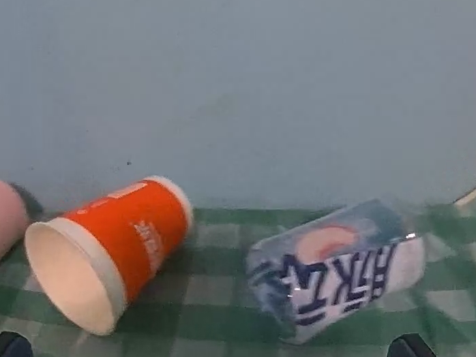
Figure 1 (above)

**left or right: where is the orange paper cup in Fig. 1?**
Left.

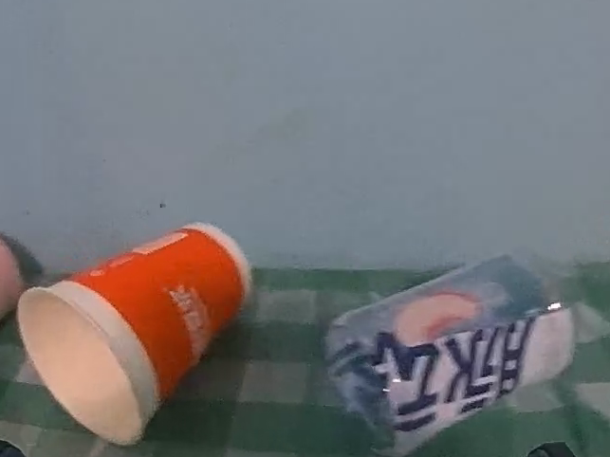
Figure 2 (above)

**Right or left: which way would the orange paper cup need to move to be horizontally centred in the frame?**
Right.

